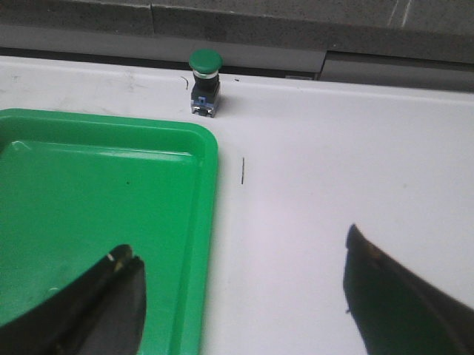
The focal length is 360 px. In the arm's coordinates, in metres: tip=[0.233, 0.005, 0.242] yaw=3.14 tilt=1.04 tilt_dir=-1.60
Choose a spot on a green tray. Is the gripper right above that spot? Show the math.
Green tray: pixel (91, 184)
Going straight down, the gripper lands: below the picture
Offset right in the picture ≈ -0.150 m
Offset up in the picture ≈ 0.184 m
Picture right, in the arm's axes = (cos(yaw), sin(yaw)) = (cos(3.14), sin(3.14)) = (-1.000, 0.002)
Picture up, in the arm's axes = (-sin(yaw), cos(yaw)) = (-0.002, -1.000)
Move = offset right × picture right + offset up × picture up = -0.150 × (-1.000, 0.002) + 0.184 × (-0.002, -1.000) = (0.150, -0.184) m
Target = tip + move = (0.233, 0.005) + (0.150, -0.184) = (0.383, -0.179) m
Distance to move = √(0.150² + (-0.184)²) = 0.237 m
Lined up (within 0.02 m)? 0.237 ≥ 0.02, so no
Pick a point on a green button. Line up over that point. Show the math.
Green button: pixel (204, 61)
Going straight down, the gripper lands: below the picture
Offset right in the picture ≈ -0.031 m
Offset up in the picture ≈ 0.306 m
Picture right, in the arm's axes = (cos(yaw), sin(yaw)) = (cos(3.14), sin(3.14)) = (-1.000, 0.002)
Picture up, in the arm's axes = (-sin(yaw), cos(yaw)) = (-0.002, -1.000)
Move = offset right × picture right + offset up × picture up = -0.031 × (-1.000, 0.002) + 0.306 × (-0.002, -1.000) = (0.030, -0.306) m
Target = tip + move = (0.233, 0.005) + (0.030, -0.306) = (0.263, -0.301) m
Distance to move = √(0.030² + (-0.306)²) = 0.307 m
Already lined up (within 0.02 m)? 0.307 ≥ 0.02, so no
